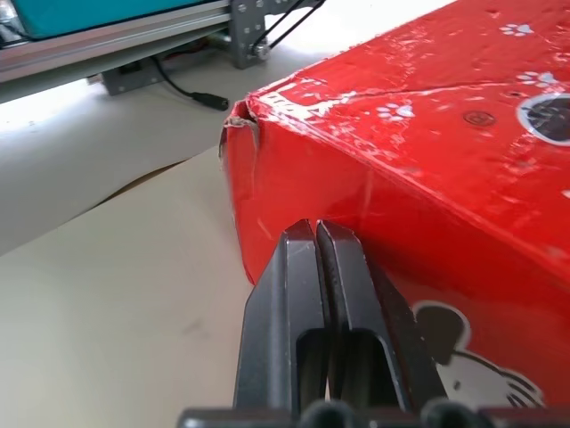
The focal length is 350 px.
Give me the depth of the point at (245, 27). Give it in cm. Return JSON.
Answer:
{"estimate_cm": 32.4}
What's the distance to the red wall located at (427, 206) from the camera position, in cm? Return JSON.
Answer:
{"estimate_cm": 7.6}
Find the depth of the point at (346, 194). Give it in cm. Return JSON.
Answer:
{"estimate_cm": 9.3}
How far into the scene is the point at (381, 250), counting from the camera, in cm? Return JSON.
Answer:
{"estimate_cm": 8.9}
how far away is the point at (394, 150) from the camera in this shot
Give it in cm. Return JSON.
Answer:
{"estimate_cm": 8.6}
